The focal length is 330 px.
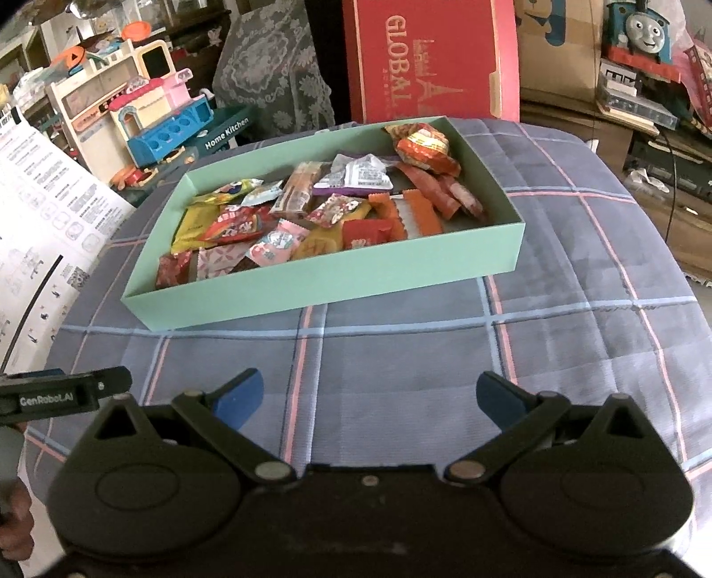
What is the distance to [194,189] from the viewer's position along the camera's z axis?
42.7cm

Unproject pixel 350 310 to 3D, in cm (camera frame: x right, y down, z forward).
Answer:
(-1.6, 1.4, 28.8)

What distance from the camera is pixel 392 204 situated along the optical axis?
0.328 m

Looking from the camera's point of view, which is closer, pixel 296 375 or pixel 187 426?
pixel 187 426

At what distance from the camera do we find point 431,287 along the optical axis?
11.43 inches

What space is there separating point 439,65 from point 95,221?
0.759 metres

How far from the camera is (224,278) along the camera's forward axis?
0.254 meters

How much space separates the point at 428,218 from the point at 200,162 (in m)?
0.509

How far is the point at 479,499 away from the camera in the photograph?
0.154 feet

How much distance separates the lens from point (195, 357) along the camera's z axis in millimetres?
278

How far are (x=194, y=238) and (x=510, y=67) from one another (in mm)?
618

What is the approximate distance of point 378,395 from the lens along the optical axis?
23.7 cm

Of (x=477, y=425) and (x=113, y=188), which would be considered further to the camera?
(x=113, y=188)

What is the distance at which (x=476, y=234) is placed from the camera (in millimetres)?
248

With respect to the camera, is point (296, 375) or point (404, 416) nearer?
point (404, 416)

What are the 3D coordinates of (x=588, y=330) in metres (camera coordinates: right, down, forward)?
(0.185, 0.031, 0.234)

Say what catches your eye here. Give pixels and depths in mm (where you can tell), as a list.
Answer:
- shallow mint-green box (321, 289): 280 mm
- train toy (641, 26)
- red-orange bag (423, 145): 343 mm
- blue-grey plaid cloth (578, 276): 269 mm
- toy kitchen (155, 116): 729 mm
- purple-edged sachet (356, 177): 356 mm

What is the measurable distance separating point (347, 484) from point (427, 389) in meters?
0.190
